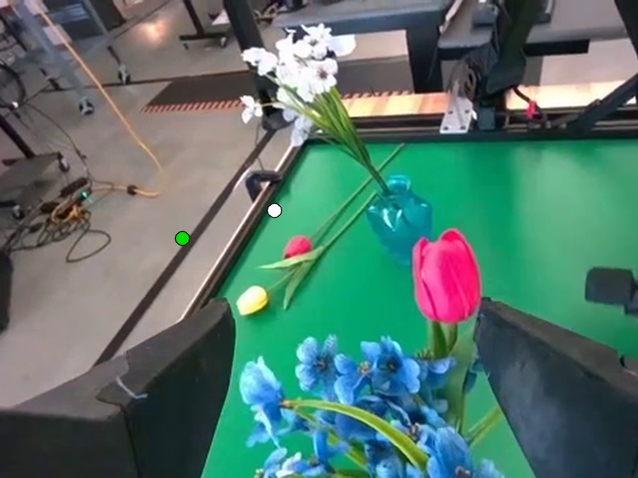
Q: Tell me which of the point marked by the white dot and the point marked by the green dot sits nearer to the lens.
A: Looks like the point marked by the white dot.
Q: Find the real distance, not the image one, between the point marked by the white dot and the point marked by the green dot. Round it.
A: The distance is about 1.6 meters.
